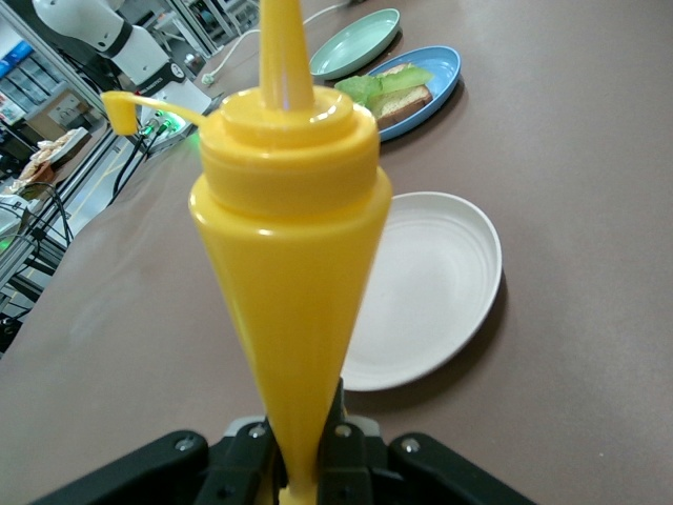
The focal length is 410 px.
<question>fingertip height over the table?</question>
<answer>0.136 meters</answer>
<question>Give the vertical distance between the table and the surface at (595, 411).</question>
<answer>0.000 meters</answer>
